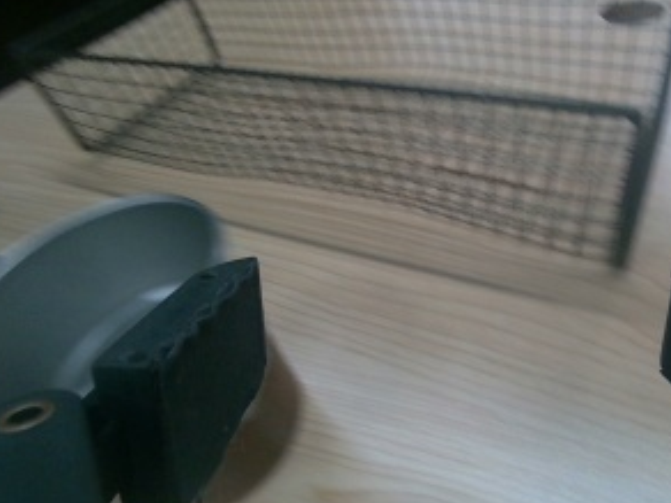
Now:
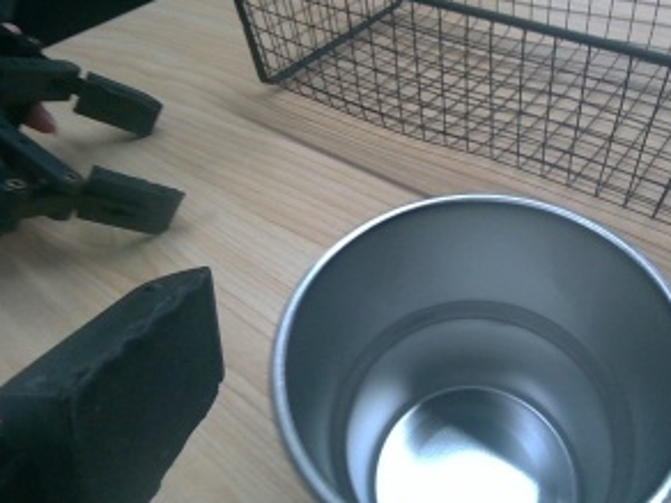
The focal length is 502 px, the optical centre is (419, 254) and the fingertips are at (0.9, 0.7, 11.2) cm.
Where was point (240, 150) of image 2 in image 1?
[63, 212]
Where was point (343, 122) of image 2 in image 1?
[165, 175]
